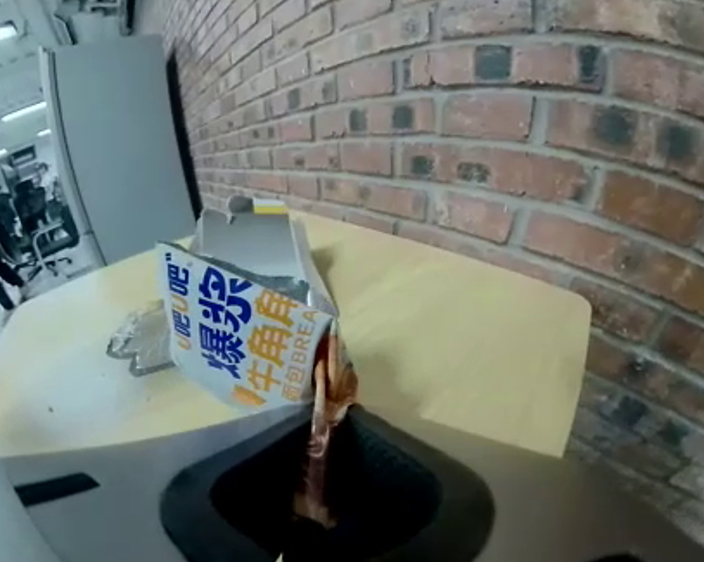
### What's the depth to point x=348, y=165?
roughly 42.8 cm

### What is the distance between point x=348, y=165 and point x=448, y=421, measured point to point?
roughly 40.6 cm

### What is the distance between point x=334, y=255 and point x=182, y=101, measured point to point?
roughly 127.3 cm

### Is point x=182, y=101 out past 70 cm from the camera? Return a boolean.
true

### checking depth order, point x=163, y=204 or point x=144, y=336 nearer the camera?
point x=144, y=336

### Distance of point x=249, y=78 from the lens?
roughly 52.4 cm

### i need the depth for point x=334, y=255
roughly 37.4 cm

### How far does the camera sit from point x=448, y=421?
roughly 15.2 cm

